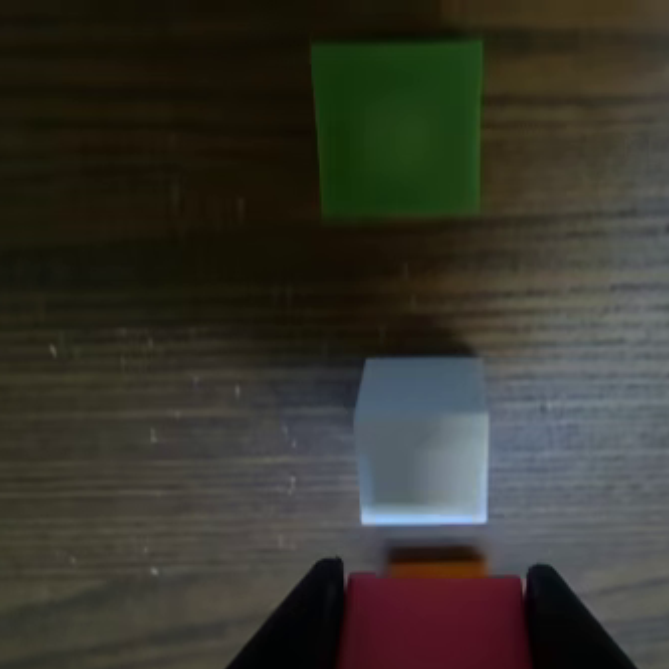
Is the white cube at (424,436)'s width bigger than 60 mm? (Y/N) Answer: N.
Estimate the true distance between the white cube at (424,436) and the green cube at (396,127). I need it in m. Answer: Somewhere around 0.056 m.
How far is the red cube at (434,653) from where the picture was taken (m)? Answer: 0.077 m from the camera.
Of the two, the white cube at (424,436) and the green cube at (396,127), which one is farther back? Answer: Farther: the white cube
